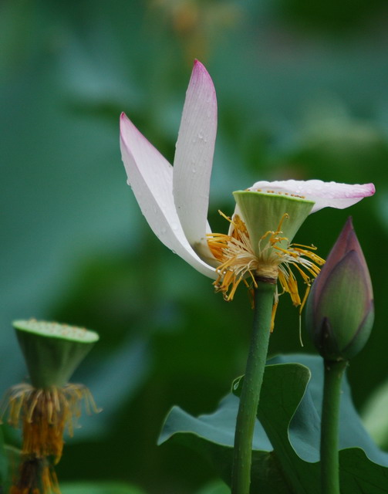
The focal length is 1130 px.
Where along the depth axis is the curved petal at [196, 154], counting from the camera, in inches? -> 24.1 in.
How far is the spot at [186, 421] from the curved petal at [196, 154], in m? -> Looks like 0.240 m.
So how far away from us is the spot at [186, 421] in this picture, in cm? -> Around 77.9 cm.
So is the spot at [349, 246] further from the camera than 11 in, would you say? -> yes
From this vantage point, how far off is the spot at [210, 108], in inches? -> The spot at [210, 108] sits about 24.2 in away.
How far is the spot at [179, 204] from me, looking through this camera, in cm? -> About 62.6 cm.
